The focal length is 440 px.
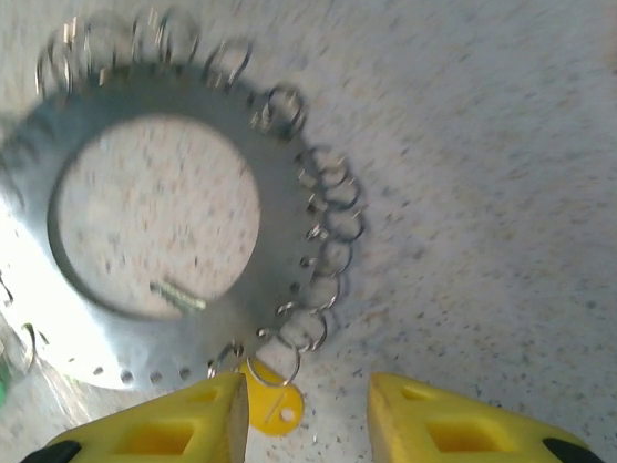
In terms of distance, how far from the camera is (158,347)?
178mm

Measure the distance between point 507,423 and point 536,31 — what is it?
213mm

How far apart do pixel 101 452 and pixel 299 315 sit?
0.129 m

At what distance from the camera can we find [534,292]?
0.658 feet

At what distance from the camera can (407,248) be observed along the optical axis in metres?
0.195

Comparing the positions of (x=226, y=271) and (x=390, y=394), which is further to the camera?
(x=226, y=271)

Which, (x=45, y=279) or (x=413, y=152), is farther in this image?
(x=413, y=152)

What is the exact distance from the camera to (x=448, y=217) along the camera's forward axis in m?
0.199

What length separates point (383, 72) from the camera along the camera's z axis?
20.3 cm

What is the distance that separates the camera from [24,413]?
6.62 inches

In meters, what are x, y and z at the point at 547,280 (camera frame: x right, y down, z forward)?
(0.111, 0.023, 0.202)

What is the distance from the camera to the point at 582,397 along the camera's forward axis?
198 mm

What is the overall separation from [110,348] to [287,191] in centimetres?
9.9

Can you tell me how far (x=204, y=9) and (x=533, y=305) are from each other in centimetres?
20.3

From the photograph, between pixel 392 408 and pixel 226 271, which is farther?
pixel 226 271

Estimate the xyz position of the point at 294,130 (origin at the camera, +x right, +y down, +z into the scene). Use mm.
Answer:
(-7, -45, 195)

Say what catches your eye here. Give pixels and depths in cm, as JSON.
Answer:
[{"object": "counter", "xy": [501, 240], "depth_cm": 20.1}]

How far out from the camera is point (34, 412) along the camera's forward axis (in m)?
0.169
